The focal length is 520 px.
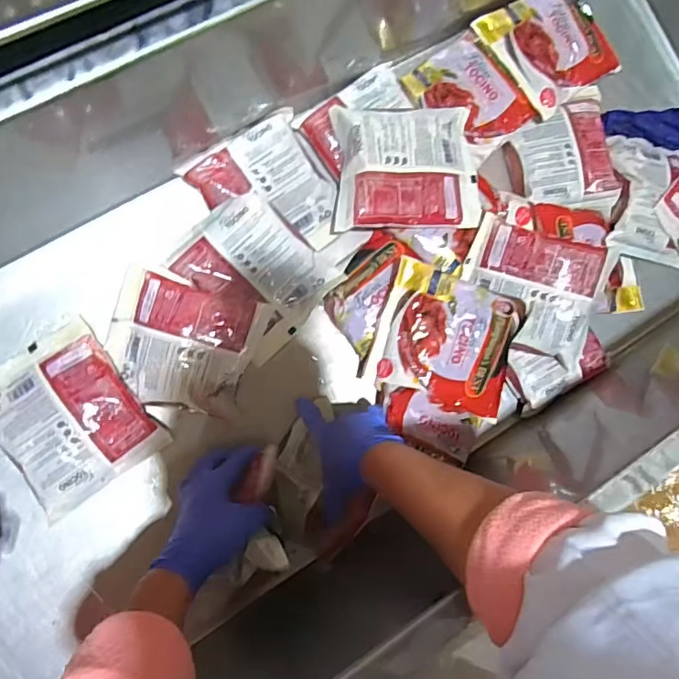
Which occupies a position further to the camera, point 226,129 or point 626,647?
point 226,129

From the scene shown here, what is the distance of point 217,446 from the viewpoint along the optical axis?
591 mm

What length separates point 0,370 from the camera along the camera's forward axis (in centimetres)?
54.8

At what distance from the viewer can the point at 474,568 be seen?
0.32m

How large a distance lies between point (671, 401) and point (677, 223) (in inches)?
8.90

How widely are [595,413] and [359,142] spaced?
414 mm

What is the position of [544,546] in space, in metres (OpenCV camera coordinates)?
(0.117, 0.118, 0.298)

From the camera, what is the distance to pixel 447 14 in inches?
24.91

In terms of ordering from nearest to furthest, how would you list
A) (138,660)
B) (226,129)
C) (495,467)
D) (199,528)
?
(138,660) → (199,528) → (226,129) → (495,467)

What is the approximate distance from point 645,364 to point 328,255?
42.7 cm

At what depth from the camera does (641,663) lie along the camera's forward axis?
0.21 m

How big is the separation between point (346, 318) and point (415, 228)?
0.436 ft

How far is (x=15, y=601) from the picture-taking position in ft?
1.84

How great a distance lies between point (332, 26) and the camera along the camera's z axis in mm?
587

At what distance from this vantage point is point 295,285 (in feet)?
1.97

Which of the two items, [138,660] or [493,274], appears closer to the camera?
[138,660]

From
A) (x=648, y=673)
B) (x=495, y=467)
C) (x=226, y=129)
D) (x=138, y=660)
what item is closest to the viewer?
(x=648, y=673)

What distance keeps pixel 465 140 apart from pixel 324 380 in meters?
0.33

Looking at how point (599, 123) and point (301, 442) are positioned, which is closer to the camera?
point (301, 442)

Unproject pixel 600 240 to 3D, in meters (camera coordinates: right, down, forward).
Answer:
(0.327, -0.124, 0.653)

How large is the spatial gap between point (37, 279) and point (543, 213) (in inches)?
22.93

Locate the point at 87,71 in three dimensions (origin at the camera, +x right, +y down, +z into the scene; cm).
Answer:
(-17.7, -18.8, 36.7)

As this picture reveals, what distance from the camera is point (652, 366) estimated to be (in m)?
0.67
